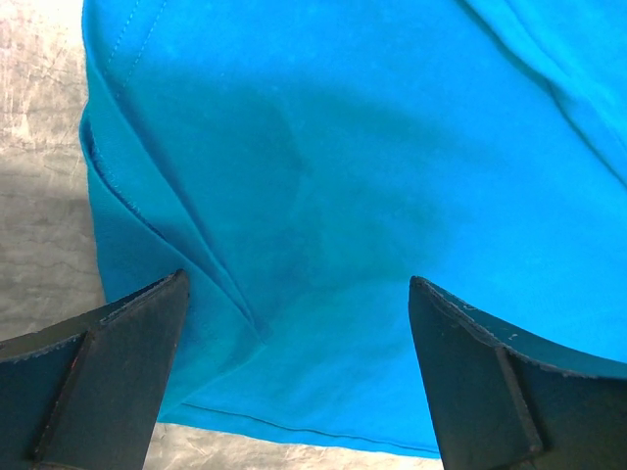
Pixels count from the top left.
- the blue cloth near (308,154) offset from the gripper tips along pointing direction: 4 cm.
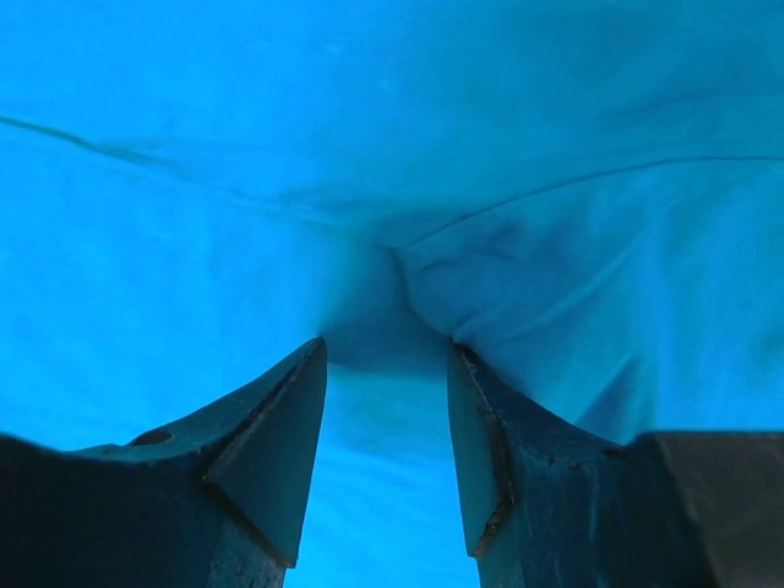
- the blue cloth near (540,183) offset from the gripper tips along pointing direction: 2 cm.
